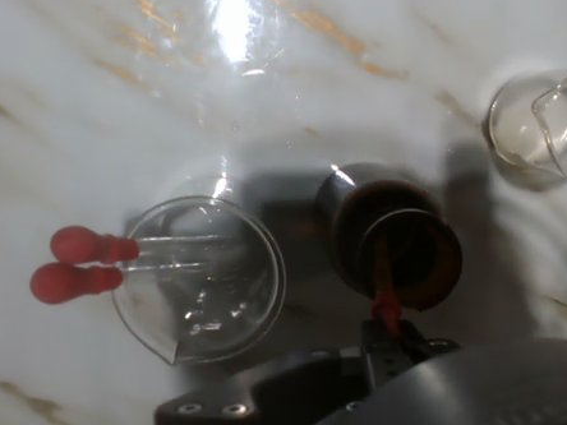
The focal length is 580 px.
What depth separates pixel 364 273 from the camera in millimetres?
230

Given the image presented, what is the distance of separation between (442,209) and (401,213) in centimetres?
11.3

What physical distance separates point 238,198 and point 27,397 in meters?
0.168

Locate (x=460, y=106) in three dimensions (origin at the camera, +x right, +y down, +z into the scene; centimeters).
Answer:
(9.9, -5.9, 32.2)

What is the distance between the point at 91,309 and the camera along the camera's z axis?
0.330m

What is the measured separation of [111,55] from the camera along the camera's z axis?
0.999ft

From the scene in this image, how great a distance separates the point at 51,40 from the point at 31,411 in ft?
0.687

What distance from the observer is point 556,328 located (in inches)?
13.85

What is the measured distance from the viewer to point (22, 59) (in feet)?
0.991

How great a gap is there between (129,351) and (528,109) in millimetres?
265

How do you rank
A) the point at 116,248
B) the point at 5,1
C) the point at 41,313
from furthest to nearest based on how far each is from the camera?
the point at 41,313 > the point at 5,1 > the point at 116,248

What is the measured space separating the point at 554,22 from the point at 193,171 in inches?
8.47

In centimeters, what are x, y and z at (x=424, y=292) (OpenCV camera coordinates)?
(5.7, 3.3, 23.3)

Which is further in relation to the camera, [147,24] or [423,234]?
[147,24]

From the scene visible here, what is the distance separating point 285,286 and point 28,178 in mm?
152

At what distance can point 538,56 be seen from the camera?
0.319 metres

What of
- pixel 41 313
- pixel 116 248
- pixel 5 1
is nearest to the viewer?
pixel 116 248

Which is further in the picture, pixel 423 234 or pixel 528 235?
pixel 528 235

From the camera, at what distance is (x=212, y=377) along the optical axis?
34.4 centimetres

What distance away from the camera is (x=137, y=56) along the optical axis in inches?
12.03

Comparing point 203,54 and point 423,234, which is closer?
point 423,234

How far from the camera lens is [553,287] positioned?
0.347 m

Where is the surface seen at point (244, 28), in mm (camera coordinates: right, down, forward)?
(-21, -98, 306)
